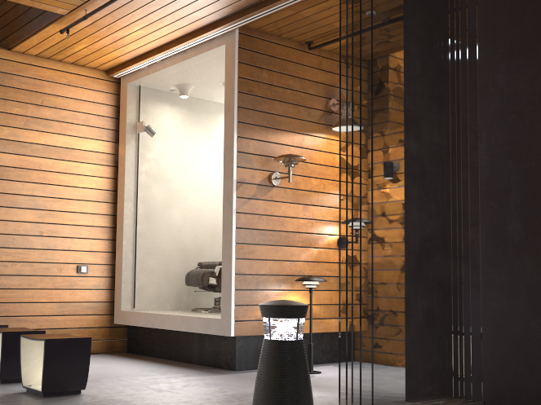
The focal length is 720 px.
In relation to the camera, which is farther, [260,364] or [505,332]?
[505,332]

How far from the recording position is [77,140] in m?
7.54

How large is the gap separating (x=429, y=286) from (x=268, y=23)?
3.28 metres

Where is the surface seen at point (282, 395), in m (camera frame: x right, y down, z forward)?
(0.06, 1.00, 3.73)

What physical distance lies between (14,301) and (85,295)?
77cm

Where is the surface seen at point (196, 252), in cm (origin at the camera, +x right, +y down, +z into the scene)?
(-85, 57, 823)

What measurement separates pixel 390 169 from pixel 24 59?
15.6 ft

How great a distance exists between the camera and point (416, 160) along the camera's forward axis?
399 cm

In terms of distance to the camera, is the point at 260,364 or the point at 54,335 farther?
the point at 54,335

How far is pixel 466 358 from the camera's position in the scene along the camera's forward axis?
4.17m

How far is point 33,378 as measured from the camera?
4.98m

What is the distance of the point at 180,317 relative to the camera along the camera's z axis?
670 centimetres

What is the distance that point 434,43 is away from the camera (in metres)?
4.18

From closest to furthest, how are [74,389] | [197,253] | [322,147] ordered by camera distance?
1. [74,389]
2. [322,147]
3. [197,253]

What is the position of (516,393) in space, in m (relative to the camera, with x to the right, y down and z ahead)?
(1.45, 1.13, 4.33)

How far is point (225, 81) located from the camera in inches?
255

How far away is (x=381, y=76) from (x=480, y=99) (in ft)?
3.67

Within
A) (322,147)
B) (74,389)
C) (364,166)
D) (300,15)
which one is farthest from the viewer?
(322,147)

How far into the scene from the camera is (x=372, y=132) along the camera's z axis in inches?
149

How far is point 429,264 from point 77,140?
15.4 feet

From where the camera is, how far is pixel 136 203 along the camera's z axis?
305 inches

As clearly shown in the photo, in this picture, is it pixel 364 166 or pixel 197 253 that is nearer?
pixel 364 166

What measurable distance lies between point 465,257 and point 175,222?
174 inches
